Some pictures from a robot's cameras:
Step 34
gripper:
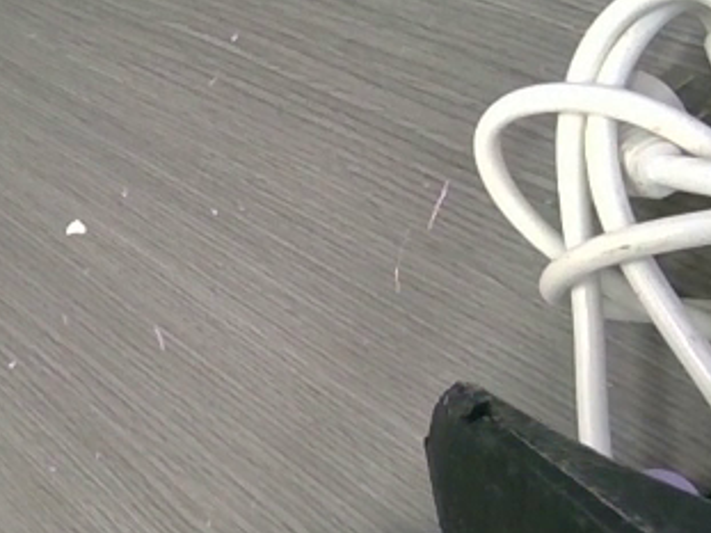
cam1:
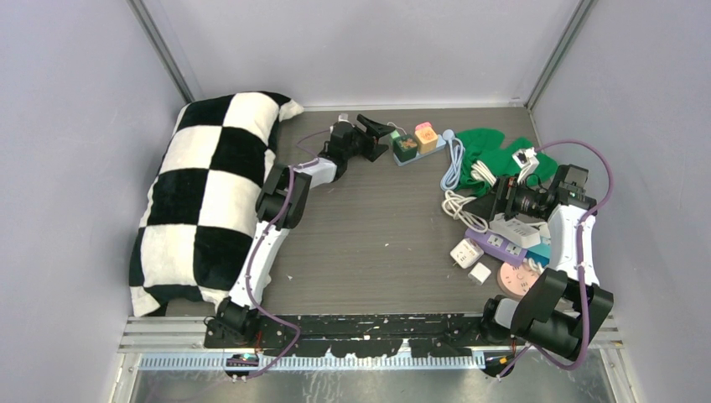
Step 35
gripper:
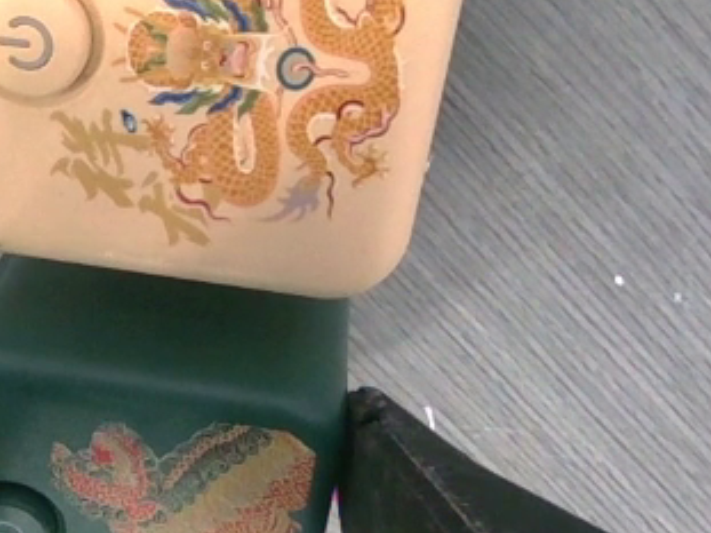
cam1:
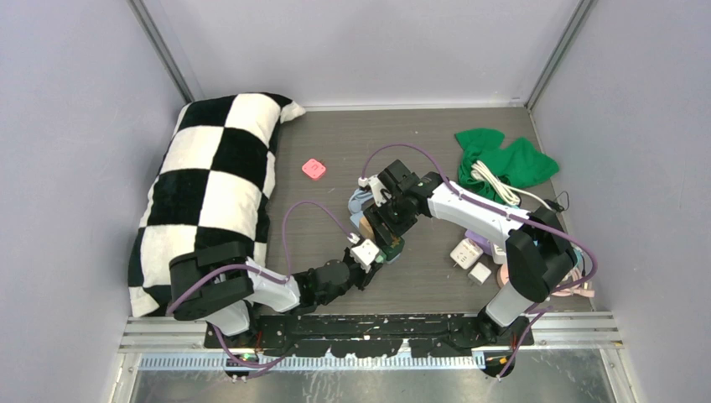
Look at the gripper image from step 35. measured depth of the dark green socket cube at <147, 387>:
4.9 in
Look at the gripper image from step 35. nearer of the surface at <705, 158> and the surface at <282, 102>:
The surface at <282, 102>
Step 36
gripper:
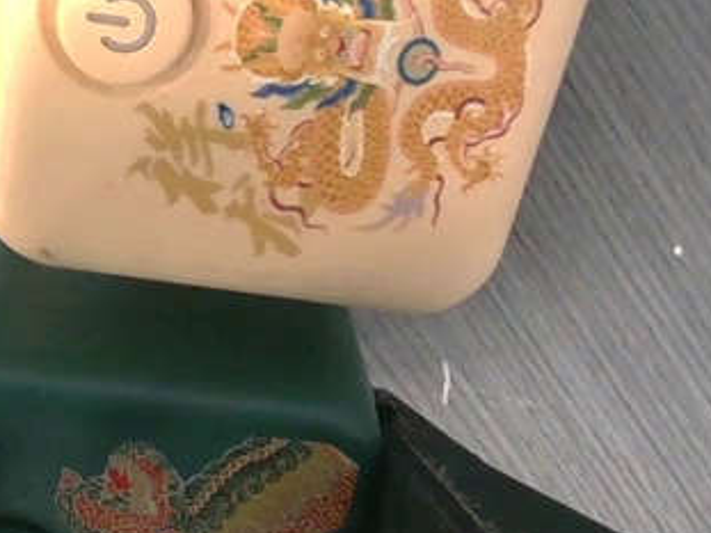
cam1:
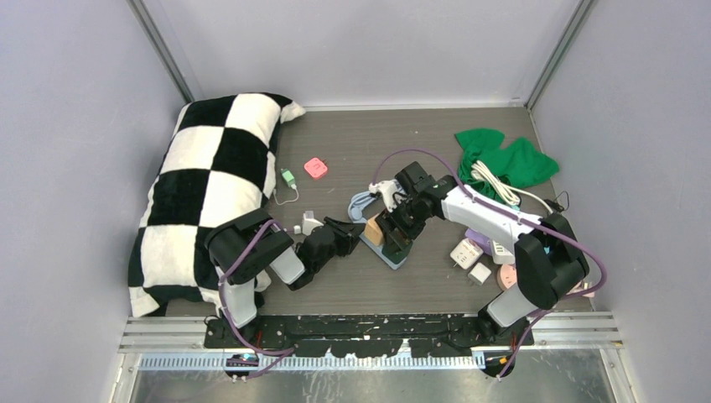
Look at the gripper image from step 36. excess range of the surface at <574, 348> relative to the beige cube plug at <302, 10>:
4.3 in
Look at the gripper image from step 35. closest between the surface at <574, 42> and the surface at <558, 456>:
The surface at <574, 42>
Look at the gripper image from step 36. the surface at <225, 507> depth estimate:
4.5 in
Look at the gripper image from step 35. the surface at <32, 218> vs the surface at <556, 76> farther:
The surface at <556, 76>
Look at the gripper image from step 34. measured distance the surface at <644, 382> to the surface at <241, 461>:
5.1 in
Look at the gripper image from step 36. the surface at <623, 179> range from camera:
7.5 in
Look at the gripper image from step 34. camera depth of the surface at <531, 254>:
12.1 in
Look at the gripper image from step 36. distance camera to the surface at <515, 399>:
8.3 in
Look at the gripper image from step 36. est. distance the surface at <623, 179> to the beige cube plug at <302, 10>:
4.3 in
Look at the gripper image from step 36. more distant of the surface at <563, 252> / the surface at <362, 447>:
The surface at <563, 252>
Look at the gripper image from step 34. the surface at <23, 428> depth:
15.1 in
